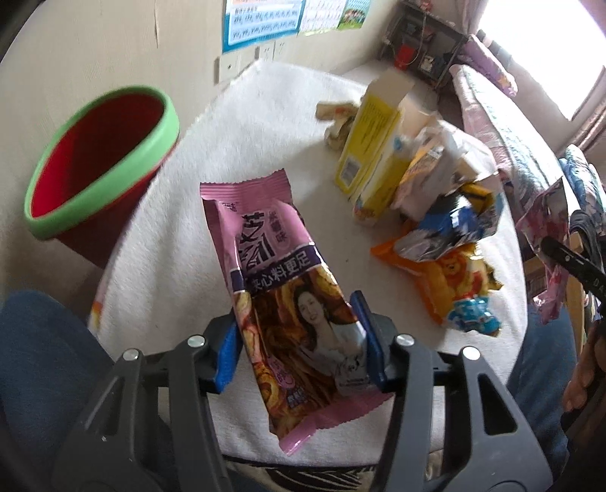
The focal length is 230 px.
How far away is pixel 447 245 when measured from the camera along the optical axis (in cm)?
16.7

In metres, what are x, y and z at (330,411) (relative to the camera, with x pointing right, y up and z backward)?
(0.012, -0.074, -0.079)

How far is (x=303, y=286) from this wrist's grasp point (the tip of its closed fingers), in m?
0.04

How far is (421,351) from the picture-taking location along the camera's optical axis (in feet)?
0.22

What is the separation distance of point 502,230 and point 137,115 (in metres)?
0.61

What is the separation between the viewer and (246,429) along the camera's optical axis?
126mm

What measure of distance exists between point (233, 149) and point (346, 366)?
229 mm

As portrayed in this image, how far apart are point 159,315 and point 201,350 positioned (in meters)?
0.11

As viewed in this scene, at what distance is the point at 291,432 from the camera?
73 mm

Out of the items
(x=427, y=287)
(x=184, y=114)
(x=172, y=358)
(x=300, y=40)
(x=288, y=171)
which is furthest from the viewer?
(x=300, y=40)

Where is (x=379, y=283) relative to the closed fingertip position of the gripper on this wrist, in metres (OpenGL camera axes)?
(0.070, -0.006, -0.069)

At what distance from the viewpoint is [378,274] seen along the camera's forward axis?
0.666 feet

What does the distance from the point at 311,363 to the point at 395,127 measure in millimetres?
150

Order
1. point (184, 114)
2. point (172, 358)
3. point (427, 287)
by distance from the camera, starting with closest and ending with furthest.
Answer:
point (172, 358) → point (427, 287) → point (184, 114)

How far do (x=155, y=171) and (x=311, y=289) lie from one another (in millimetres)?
193

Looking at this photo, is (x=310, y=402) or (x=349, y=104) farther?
(x=349, y=104)

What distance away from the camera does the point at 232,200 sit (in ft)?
0.38

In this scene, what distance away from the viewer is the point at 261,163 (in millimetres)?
229

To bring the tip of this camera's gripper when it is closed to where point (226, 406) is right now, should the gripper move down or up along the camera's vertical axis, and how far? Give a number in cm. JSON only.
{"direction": "down", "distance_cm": 8.8}

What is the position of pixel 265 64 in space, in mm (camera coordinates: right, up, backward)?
(-66, 318, -335)

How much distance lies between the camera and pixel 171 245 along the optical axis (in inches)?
6.84

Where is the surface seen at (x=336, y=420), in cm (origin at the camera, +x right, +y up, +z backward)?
(1.5, -8.0, -7.9)

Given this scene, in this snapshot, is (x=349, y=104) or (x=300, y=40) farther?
(x=300, y=40)

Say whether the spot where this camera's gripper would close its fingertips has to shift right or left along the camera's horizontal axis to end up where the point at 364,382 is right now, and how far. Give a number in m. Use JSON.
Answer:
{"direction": "right", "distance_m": 0.025}

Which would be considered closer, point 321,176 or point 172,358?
point 172,358

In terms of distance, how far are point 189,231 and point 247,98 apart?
21.0 centimetres

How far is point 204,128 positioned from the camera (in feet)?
0.77
